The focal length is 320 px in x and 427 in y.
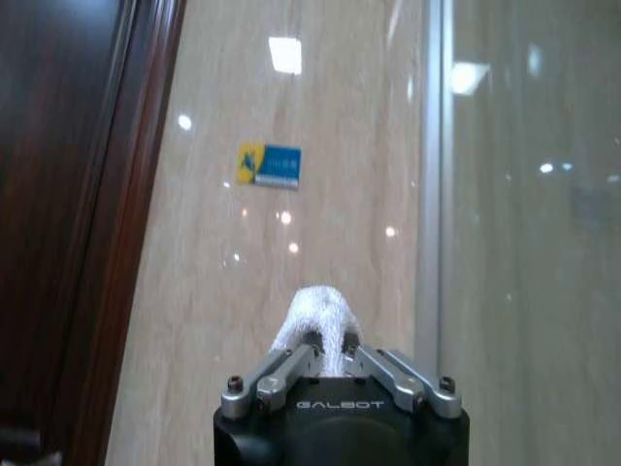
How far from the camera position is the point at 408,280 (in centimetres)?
56.3

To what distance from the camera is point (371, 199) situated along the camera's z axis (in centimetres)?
58.9

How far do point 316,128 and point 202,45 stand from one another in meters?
0.279

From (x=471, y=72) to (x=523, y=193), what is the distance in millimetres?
206

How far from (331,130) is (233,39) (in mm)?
256

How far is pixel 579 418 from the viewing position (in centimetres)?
51.8

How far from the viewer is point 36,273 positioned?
2.204 feet

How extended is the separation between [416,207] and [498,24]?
34.8 centimetres

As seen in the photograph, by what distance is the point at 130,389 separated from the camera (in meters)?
0.534

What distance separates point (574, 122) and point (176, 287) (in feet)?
2.597

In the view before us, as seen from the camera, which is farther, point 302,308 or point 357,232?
point 357,232

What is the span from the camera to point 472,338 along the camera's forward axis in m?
0.532

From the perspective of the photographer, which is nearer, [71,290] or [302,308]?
[302,308]

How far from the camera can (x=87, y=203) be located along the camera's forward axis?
2.286 ft

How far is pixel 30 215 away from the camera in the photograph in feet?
2.280

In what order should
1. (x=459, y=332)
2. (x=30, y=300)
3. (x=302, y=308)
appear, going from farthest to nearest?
(x=30, y=300) → (x=459, y=332) → (x=302, y=308)

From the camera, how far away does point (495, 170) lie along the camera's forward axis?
1.923 feet

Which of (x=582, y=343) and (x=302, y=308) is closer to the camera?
(x=302, y=308)

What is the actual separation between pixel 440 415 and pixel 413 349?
17.44 inches

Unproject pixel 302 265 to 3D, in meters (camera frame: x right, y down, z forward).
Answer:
(-0.024, 0.036, 0.569)

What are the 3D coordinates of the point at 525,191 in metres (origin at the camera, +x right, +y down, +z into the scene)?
(0.392, -0.066, 0.583)

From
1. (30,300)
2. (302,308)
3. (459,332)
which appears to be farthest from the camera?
(30,300)

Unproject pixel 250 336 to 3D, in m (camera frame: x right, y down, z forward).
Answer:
(-0.113, 0.127, 0.548)
